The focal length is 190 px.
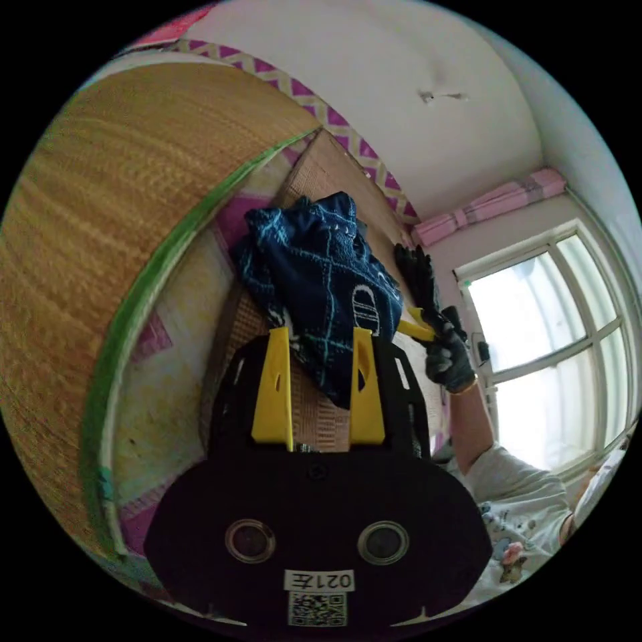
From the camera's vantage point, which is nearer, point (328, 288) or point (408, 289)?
point (328, 288)

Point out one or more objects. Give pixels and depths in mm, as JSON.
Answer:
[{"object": "blue plaid long sleeve", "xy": [319, 281], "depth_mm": 240}]

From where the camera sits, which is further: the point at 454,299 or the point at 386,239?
the point at 454,299

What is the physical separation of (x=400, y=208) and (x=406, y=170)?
482mm

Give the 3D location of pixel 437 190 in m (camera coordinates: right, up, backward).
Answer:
(1.290, 1.562, -1.587)

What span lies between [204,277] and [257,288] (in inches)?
2.47

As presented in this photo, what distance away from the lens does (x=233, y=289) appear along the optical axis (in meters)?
0.203

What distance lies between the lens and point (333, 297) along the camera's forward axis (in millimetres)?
241

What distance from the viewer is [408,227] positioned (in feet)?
6.783

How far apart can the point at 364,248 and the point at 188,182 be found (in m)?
0.351

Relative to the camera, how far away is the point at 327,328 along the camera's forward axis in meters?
0.229

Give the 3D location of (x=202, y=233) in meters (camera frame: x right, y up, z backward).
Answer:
(-0.152, 0.118, -0.189)

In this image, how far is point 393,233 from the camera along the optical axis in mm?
1117

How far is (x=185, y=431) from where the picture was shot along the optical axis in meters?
0.125

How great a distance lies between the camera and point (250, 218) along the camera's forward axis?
0.600 ft

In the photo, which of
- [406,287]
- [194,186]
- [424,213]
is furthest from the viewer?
[424,213]

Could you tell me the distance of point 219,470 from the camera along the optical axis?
0.145 ft

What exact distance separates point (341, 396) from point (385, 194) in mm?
2261
